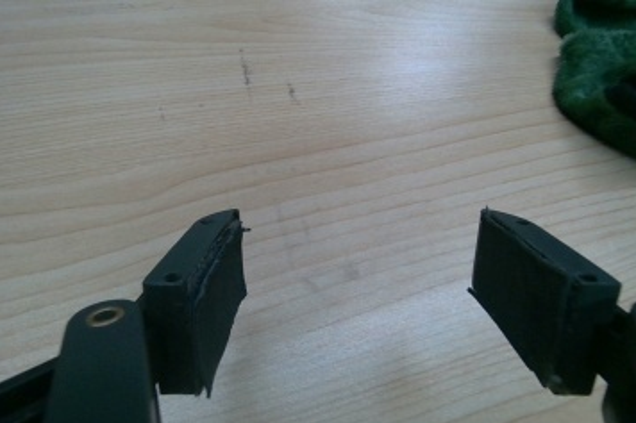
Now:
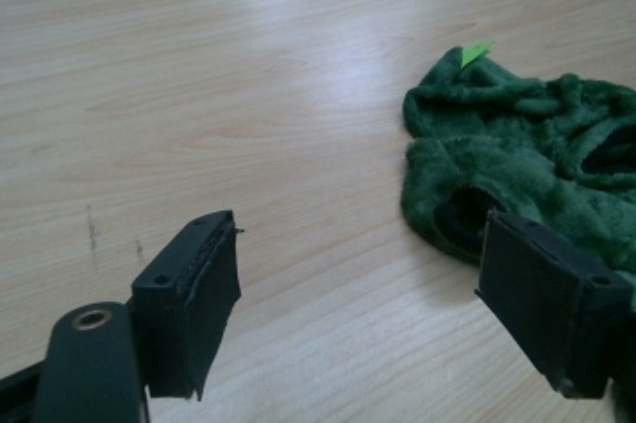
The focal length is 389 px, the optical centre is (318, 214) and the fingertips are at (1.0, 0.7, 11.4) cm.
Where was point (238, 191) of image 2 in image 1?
[385, 59]
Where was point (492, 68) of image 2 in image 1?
out of view
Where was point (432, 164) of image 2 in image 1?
[595, 55]
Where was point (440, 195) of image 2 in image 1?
[604, 82]
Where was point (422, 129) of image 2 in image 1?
[579, 28]
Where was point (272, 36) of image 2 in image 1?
out of view
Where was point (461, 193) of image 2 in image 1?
out of view
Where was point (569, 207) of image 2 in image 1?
out of view
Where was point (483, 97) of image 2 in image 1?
out of view
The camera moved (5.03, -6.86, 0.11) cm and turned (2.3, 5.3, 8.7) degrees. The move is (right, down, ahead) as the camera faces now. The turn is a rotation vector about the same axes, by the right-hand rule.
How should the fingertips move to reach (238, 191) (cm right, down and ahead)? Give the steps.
Match in image 1: (385, 59)
Lens distortion: small
Corrected for the turn = (385, 59) rotated by (-2.3, -5.3, -8.7) degrees = (325, 73)
Disparity in y = 73 − 191 = -118 px
Pixels from centre = 73 − 214 = -141 px
Depth = (focal length × move down − pixels from centre × move ahead) / disparity = (389 × (-6.86) − (-141) × 0.11) / (-118) = (-2668.54 − (-15.51)) / (-118) = -2653.03 / (-118) = 22.5 cm
Right of the camera = (x − centre x) × depth / focal length = (238 − 318) × 22.5 / 389 = -4.6 cm
Down from the camera = (y − centre y) × depth / focal length = (191 − 214) × 22.5 / 389 = -1.3 cm
Offset = (right, down, depth) − fingertips = (-4.6, -1.3, 22.5) − (1.0, 0.7, 11.4) = (-5.6, -2.0, 11.1) cm
Between the fingers? no
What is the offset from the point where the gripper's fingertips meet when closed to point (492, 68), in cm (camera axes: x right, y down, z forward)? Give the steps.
Match in image 1: out of view, so can't triangulate
Depth by eye ≈ 27.3 cm
Right of the camera = (x − centre x) × depth / focal length = (492 − 318) × 27.3 / 389 = 12.2 cm
Down from the camera = (y − centre y) × depth / focal length = (68 − 214) × 27.3 / 389 = -10.2 cm
Offset = (right, down, depth) − fingertips = (12.2, -10.2, 27.3) − (1.0, 0.7, 11.4) = (11.2, -10.9, 15.9) cm
Between the fingers? no
